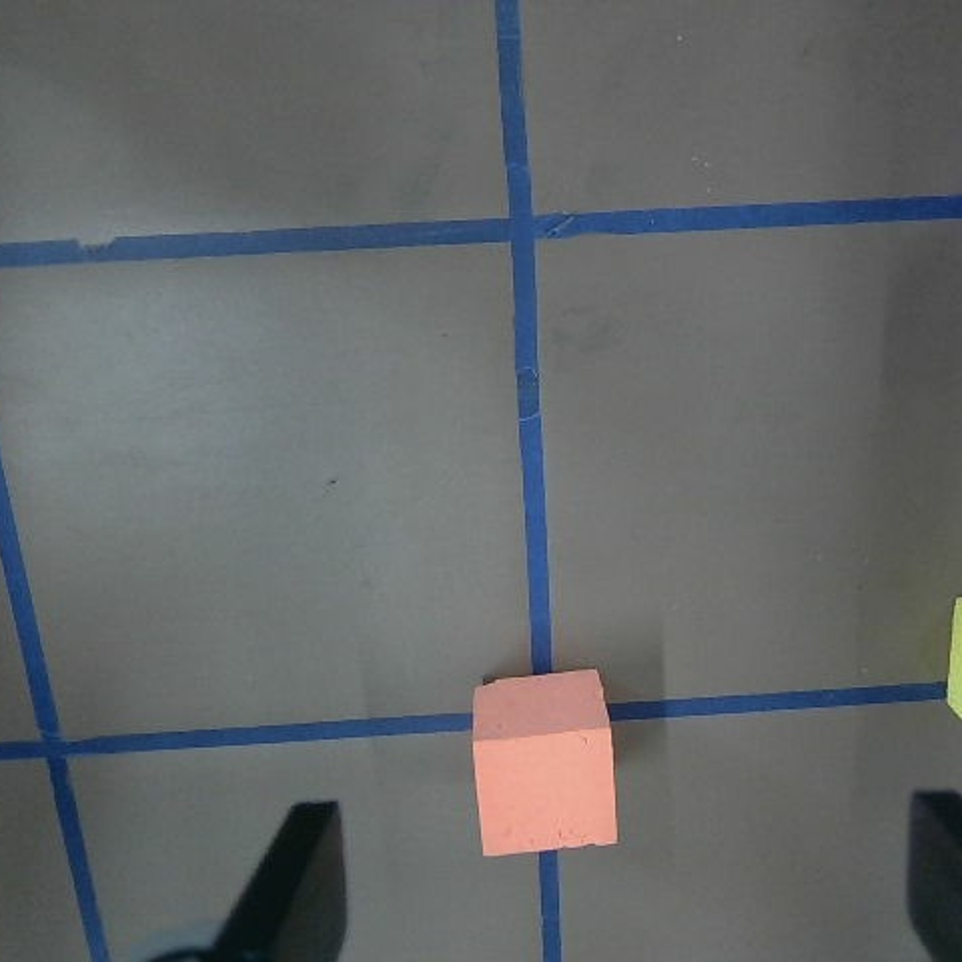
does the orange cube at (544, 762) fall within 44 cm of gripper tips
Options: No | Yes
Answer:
Yes
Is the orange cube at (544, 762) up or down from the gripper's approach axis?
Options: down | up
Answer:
down
